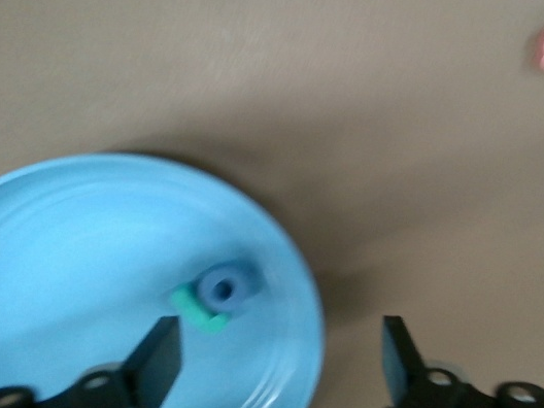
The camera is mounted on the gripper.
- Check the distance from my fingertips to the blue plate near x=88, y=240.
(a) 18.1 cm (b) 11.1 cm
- (b) 11.1 cm
